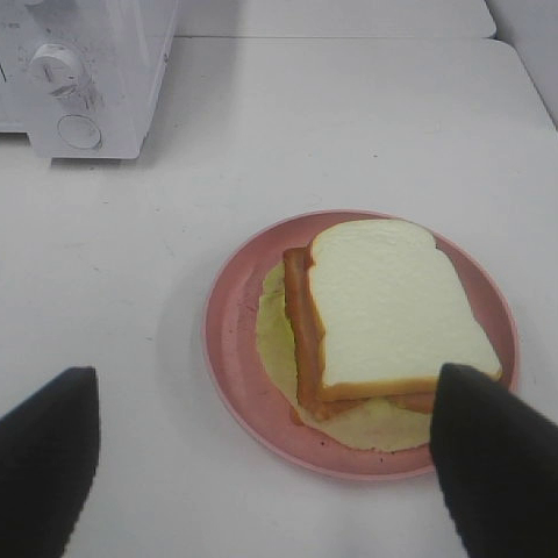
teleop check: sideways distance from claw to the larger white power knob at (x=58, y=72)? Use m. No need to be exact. left by 0.15
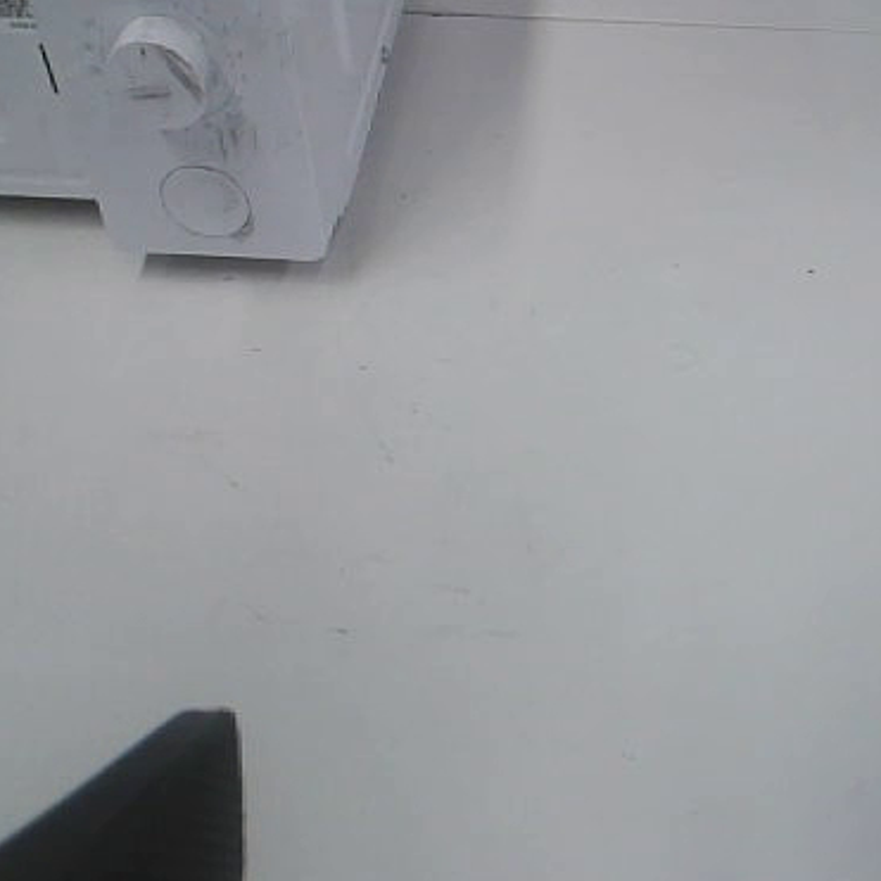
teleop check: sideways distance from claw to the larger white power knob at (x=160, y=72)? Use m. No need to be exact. left by 0.15
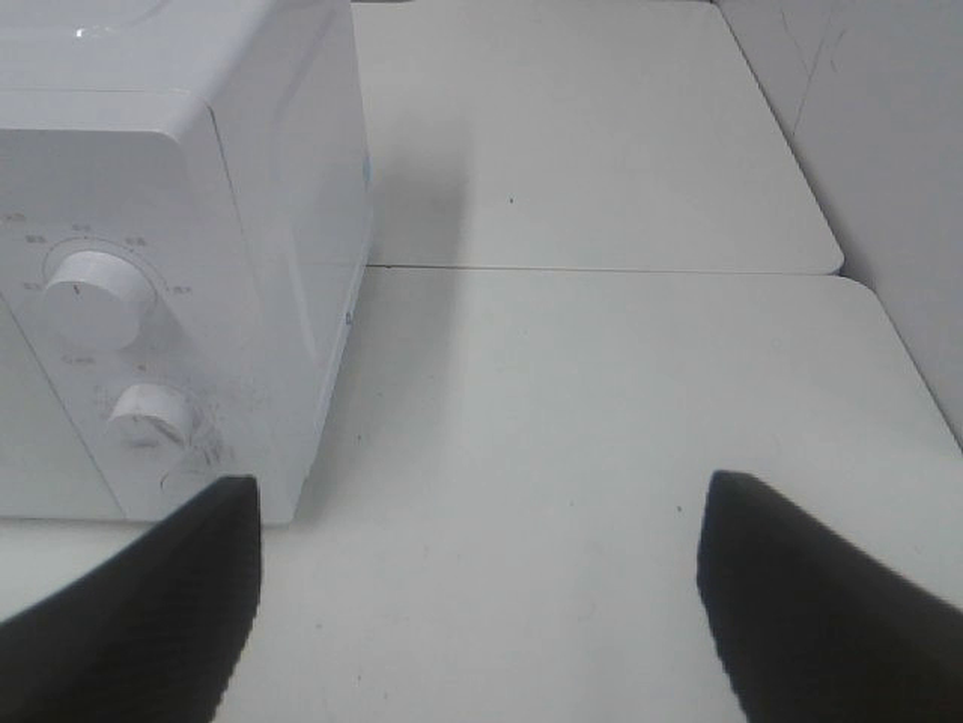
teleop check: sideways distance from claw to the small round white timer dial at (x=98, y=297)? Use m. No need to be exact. left by 0.14
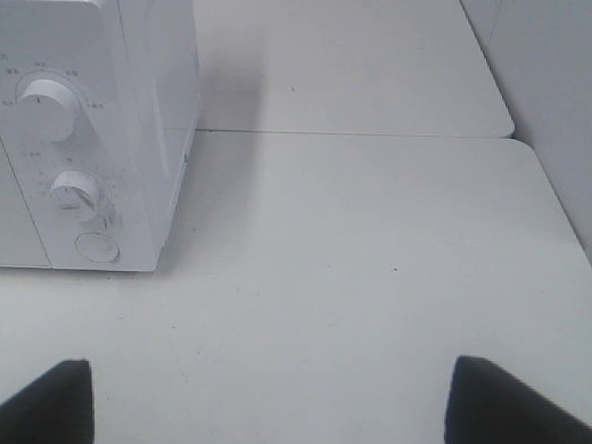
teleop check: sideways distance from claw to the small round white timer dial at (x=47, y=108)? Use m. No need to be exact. left by 0.14
